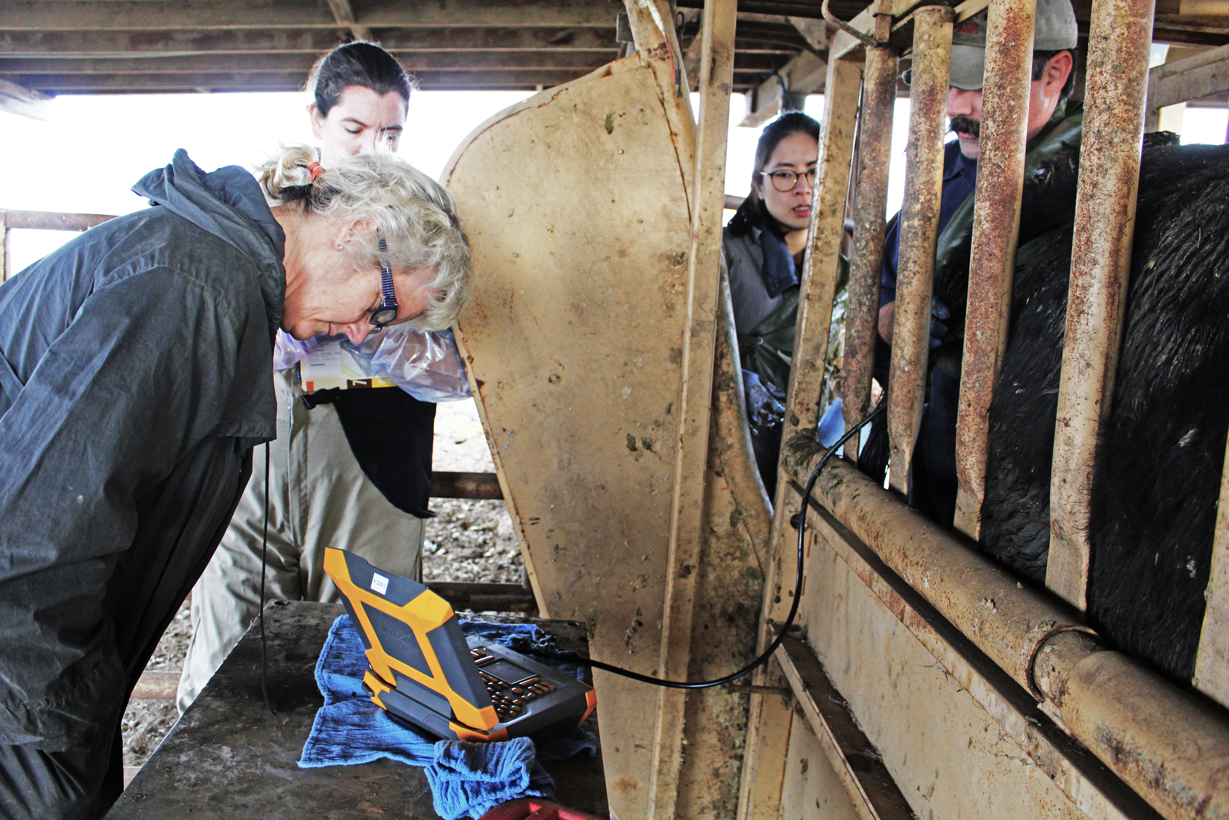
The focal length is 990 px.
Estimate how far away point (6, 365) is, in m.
1.21
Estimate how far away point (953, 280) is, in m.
1.45
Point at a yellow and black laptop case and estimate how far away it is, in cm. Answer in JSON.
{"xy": [447, 663], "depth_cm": 123.6}
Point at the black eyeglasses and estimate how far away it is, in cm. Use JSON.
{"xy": [386, 291], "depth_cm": 143.4}
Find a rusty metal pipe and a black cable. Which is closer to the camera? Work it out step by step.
Rusty metal pipe: at (917, 231), depth ≈ 140.2 cm
Black cable: at (796, 584), depth ≈ 169.6 cm
Compare the depths: 140.2 < 169.6
Answer: rusty metal pipe
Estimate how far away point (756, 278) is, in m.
2.27
